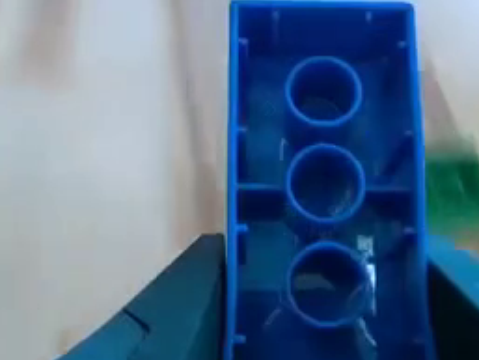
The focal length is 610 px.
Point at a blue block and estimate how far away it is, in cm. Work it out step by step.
Location: (327, 301)
Edge pixels: (228, 199), (424, 199)
Apparent size = 424 − 228 = 196 px
Actual size ≈ 3.1 cm
Depth = focal length × actual size / apparent size = 610 × 3.1 / 196 = 9.6 cm
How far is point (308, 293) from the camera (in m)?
0.096
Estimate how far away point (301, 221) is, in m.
0.096
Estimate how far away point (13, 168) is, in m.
0.265
